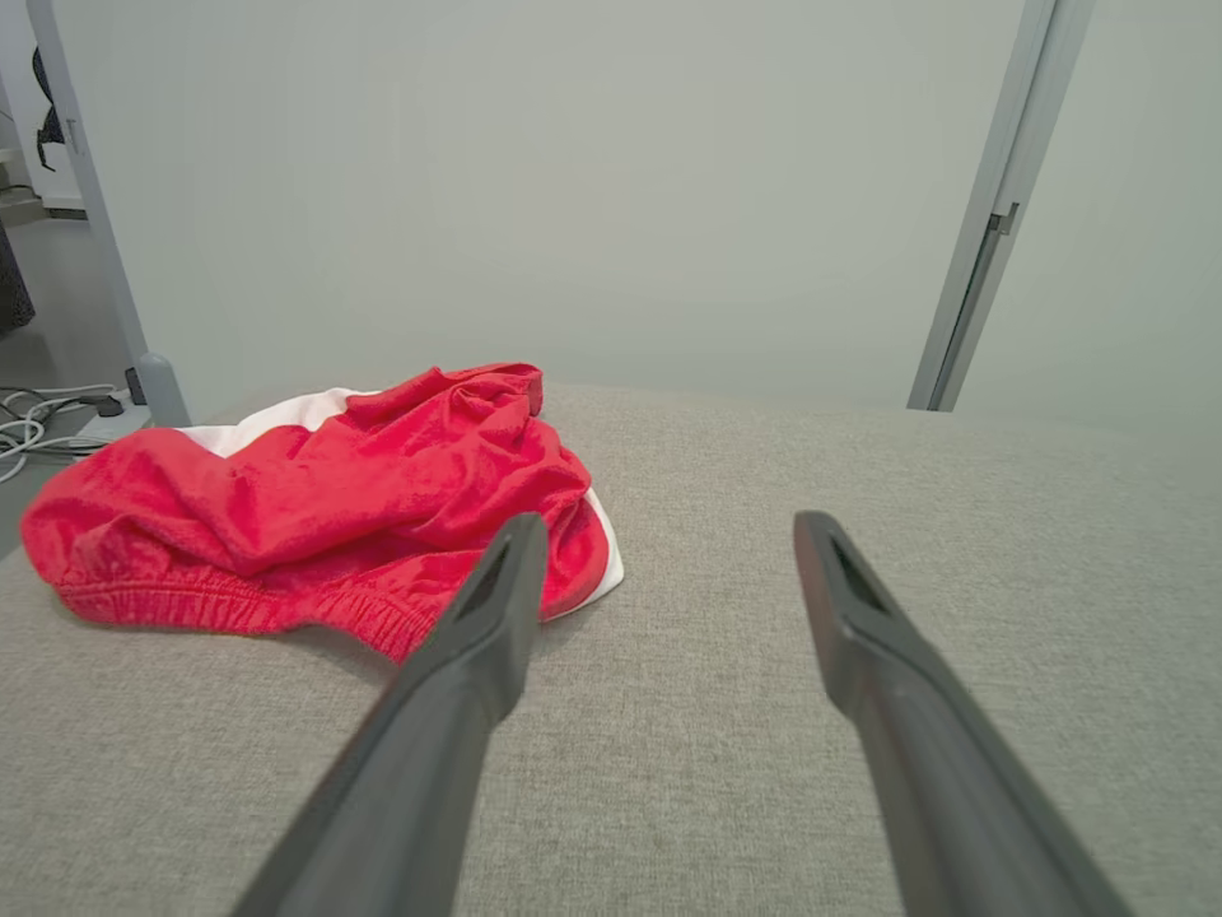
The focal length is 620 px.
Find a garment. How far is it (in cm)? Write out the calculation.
Position in the image: (290, 520)
Endpoints: (57, 591), (590, 476)
Apparent size = sqrt((590 - 57)^2 + (591 - 476)^2) = 545 px
Physical size: about 21.1 cm
Depth = focal length * physical size / apparent size = 620 * 21.1 / 545 = 24.0 cm
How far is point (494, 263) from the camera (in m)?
0.73
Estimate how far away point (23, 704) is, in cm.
20.7
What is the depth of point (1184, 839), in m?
0.20
